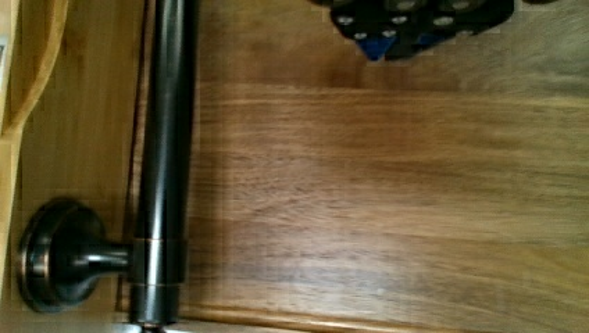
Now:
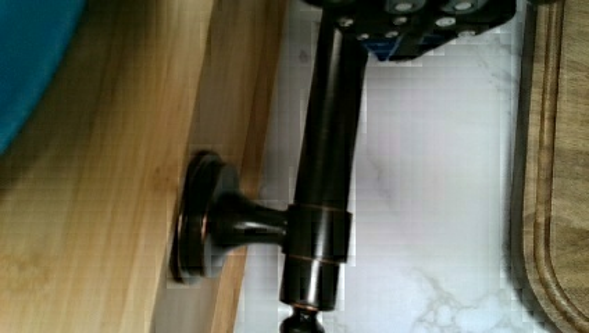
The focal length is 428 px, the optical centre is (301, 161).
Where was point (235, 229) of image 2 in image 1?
moved
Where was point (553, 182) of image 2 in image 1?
hidden
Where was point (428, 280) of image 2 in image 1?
out of view
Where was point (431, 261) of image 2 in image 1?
out of view
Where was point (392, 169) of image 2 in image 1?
out of view
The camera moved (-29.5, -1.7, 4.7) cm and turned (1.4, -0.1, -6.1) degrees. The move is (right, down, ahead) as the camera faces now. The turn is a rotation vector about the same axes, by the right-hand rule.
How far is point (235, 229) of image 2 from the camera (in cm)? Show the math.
Match in image 1: it moved, so can't triangulate
Estimated depth ≈ 13.2 cm
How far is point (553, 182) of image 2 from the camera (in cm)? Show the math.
Match in image 1: hidden, so can't triangulate
Estimated depth ≈ 22.9 cm
